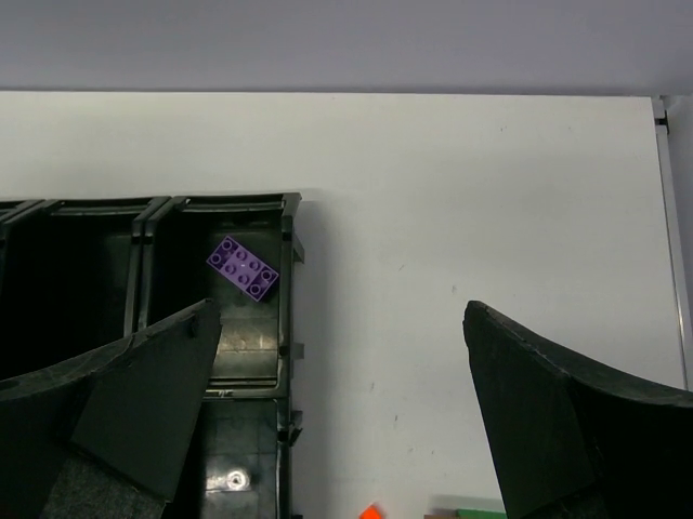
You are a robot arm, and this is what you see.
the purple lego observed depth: 39.3 cm
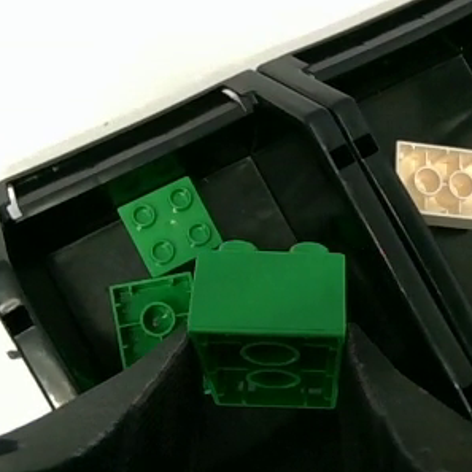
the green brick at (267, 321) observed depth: 13.1 cm
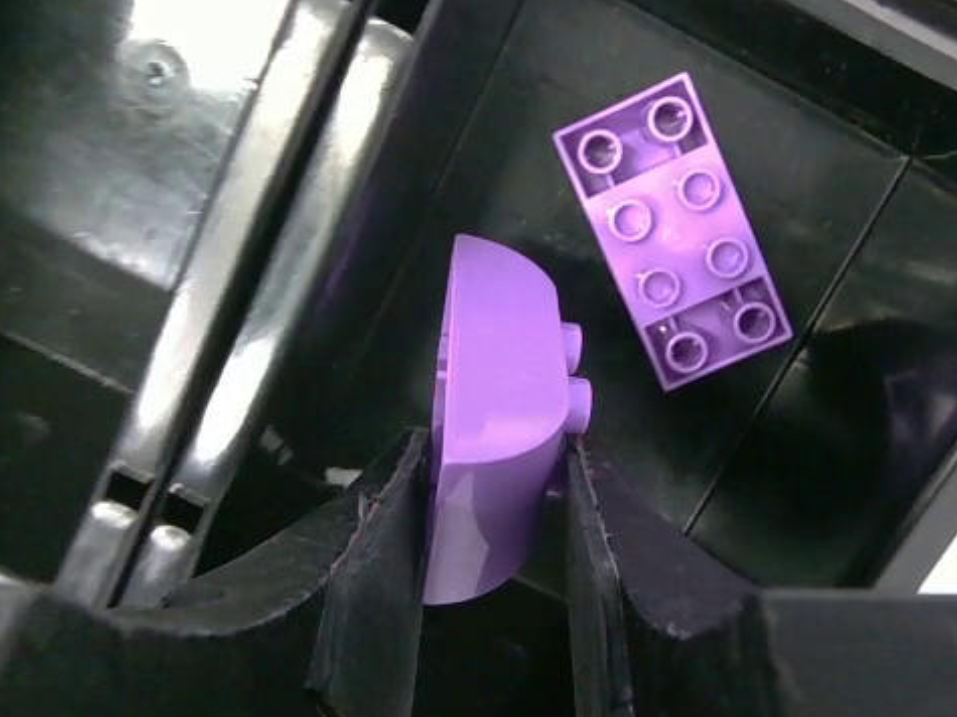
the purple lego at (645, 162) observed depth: 17.2 cm
